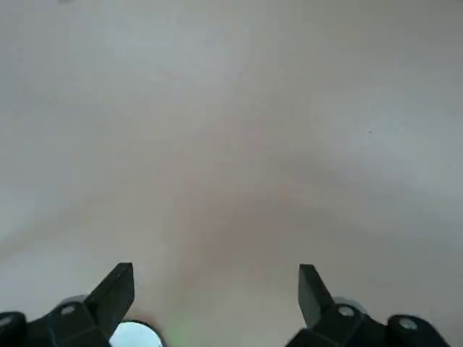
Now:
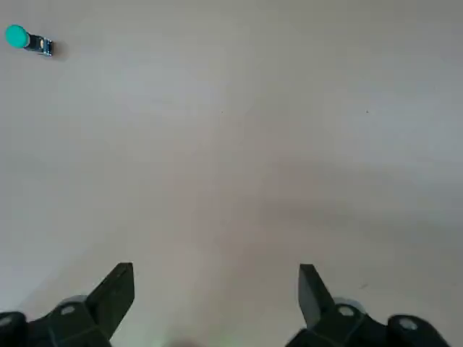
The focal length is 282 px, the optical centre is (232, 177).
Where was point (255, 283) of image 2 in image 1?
[221, 273]
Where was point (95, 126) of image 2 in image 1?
[85, 84]
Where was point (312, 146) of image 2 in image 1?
[306, 152]
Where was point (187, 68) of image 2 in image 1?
[194, 43]
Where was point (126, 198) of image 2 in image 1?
[106, 166]
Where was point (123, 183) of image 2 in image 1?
[105, 150]
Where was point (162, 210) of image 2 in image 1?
[141, 185]
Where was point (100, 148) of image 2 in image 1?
[86, 109]
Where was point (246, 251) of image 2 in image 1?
[218, 242]
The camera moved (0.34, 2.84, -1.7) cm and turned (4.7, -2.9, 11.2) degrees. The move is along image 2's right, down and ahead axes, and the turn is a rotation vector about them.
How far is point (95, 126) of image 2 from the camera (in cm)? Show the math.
Same point in image 1: (85, 84)
Lens distortion: small
With the camera's turn undone = (85, 84) rotated by (-4.7, 2.9, -11.2) degrees = (93, 138)
Shift in y = 138 − 126 = 12 px
Pixels from centre = 138 − 177 = -39 px
Depth = (focal length × move down − pixels from centre × move ahead) / shift = (282 × 2.84 − (-39) × (-1.7)) / 12 = (800.88 − 66.3) / 12 = 734.58 / 12 = 61.2 cm
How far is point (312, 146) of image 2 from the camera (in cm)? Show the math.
Same point in image 1: (306, 152)
Lens distortion: small
With the camera's turn undone = (306, 152) rotated by (-4.7, 2.9, -11.2) degrees = (317, 159)
Shift in y = 159 − 146 = 13 px
Pixels from centre = 159 − 177 = -18 px
Depth = (focal length × move down − pixels from centre × move ahead) / shift = (282 × 2.84 − (-18) × (-1.7)) / 13 = (800.88 − 30.6) / 13 = 770.28 / 13 = 59.3 cm
